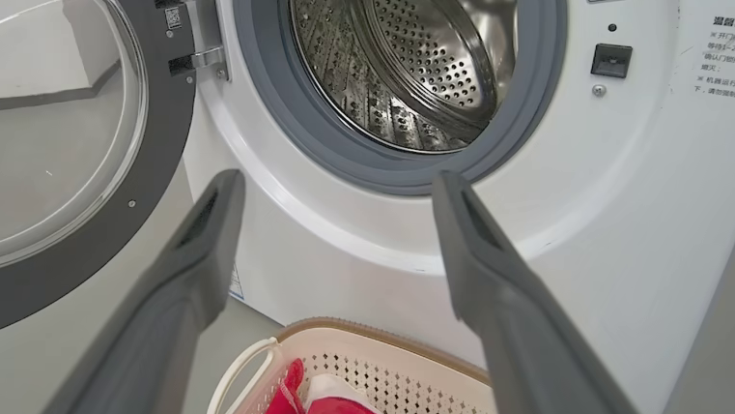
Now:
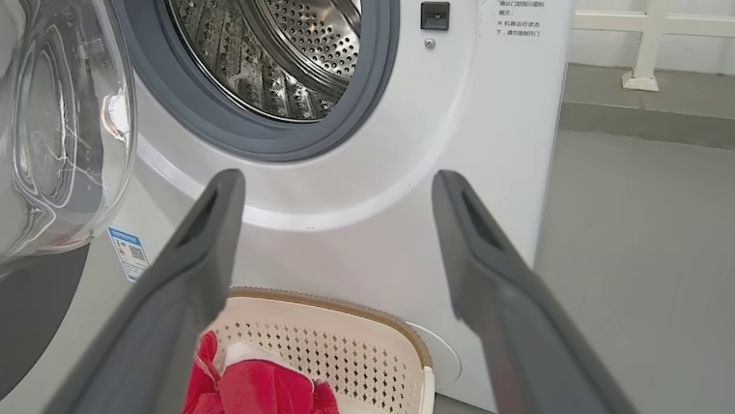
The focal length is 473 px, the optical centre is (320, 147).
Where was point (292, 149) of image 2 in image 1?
[411, 183]
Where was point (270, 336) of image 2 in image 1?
[358, 373]
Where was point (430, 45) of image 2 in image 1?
[599, 93]
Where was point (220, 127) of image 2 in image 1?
[332, 149]
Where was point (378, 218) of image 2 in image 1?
hidden
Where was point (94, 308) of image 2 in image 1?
hidden
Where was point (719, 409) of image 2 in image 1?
out of view
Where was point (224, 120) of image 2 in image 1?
[335, 142]
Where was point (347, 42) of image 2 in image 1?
[460, 66]
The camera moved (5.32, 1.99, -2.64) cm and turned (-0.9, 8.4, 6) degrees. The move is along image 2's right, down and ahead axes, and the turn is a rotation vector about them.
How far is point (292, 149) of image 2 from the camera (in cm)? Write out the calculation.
In image 1: (411, 183)
Lens distortion: small
Without the rotation = (411, 183) rotated by (0.9, -8.4, -6) degrees = (343, 169)
Disparity in x = 343 − 292 = 51 px
Pixels from centre = 343 − 320 = 23 px
Depth = (focal length × move right − pixels from centre × move ahead) ÷ disparity = (473 × 5.32 − 23 × (-2.64)) ÷ 51 = (2516.36 − (-60.72)) ÷ 51 = 2577.08 ÷ 51 = 50.5 cm
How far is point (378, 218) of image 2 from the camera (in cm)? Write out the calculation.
In image 1: hidden, so can't triangulate
Depth by eye ≈ 46.9 cm
